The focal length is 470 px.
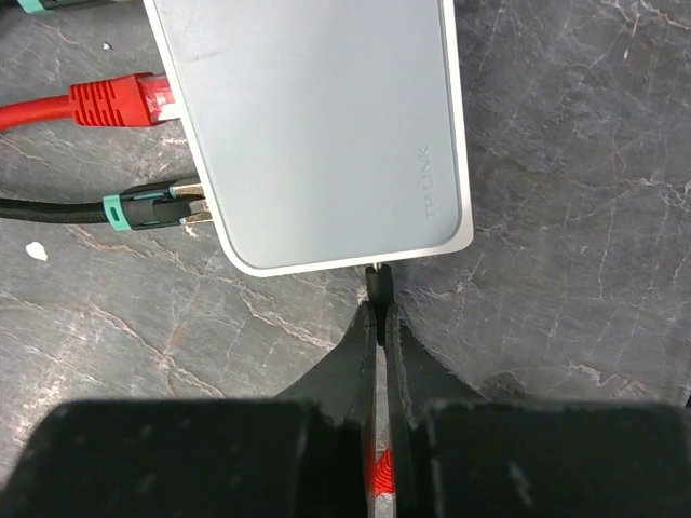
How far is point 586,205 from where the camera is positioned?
0.455ft

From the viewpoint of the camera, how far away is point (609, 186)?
0.446ft

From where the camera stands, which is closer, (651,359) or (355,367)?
(355,367)

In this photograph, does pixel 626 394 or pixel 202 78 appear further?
pixel 626 394

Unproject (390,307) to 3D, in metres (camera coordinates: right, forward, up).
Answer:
(0.014, 0.137, -0.014)

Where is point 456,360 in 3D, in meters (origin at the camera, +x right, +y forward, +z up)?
(0.040, 0.163, -0.036)

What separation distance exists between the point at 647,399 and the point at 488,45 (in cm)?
14.0

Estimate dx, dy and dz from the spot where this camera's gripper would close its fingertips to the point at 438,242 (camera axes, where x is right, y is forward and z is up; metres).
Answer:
(0.013, -0.024, 0.022)

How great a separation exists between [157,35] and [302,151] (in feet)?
0.137

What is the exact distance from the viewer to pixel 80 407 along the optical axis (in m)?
0.036

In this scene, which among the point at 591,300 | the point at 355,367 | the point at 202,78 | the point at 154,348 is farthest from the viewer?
the point at 154,348

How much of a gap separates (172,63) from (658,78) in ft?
0.426

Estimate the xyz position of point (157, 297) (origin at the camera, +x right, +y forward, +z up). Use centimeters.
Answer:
(-6.5, 16.8, -1.3)

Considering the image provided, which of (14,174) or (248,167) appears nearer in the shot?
(248,167)

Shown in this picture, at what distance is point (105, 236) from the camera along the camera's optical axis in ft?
0.532

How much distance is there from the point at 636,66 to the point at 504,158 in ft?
0.143

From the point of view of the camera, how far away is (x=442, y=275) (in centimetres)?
15.2

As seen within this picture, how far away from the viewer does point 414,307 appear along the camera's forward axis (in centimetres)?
15.8

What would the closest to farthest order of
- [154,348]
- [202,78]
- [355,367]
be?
[355,367], [202,78], [154,348]

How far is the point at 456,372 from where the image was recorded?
6.48 inches

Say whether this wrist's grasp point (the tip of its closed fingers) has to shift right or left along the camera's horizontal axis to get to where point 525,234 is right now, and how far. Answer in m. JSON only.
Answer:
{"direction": "right", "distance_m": 0.045}

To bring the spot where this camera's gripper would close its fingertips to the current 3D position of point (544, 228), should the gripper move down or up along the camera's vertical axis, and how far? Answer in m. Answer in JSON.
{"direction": "up", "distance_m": 0.027}

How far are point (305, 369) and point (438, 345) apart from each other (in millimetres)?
49

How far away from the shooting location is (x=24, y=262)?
6.67 inches

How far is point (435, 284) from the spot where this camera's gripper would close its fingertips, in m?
0.021

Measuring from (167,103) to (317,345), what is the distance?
0.297ft

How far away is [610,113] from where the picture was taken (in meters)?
0.129
